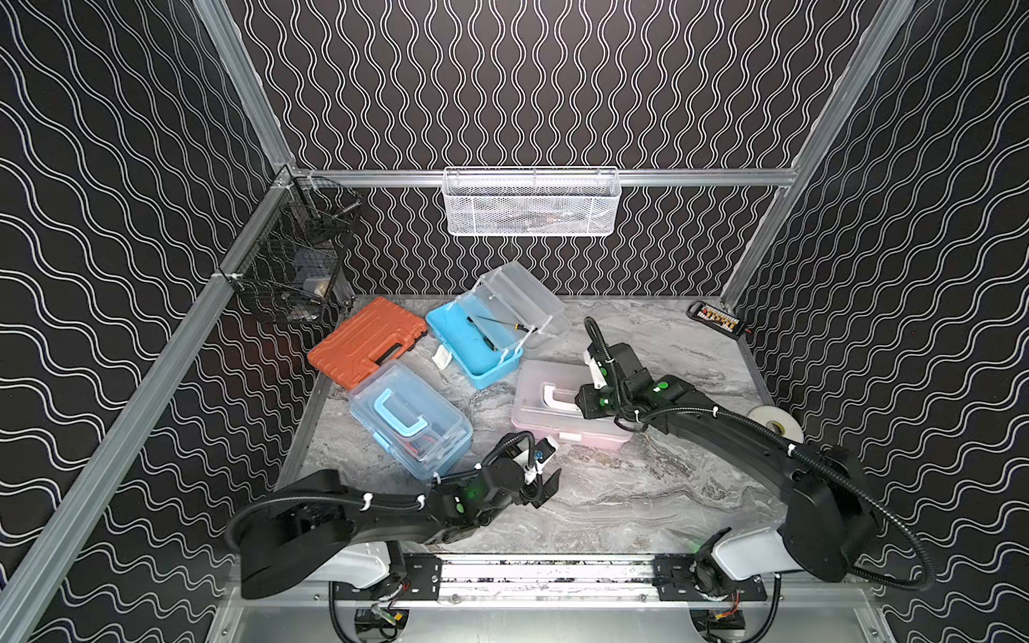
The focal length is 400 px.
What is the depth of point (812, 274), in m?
1.253
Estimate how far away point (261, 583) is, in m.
0.414
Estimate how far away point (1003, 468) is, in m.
0.533
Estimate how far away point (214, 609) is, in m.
0.728
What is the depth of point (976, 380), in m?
0.568
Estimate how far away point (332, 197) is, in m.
1.014
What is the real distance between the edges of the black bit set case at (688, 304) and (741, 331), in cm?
15.7
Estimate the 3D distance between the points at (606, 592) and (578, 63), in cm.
102.7
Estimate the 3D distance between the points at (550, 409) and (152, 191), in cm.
76.0
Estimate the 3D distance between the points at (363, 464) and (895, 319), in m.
1.073
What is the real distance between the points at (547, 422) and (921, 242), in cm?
71.9
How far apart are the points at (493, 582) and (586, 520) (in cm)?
21.8
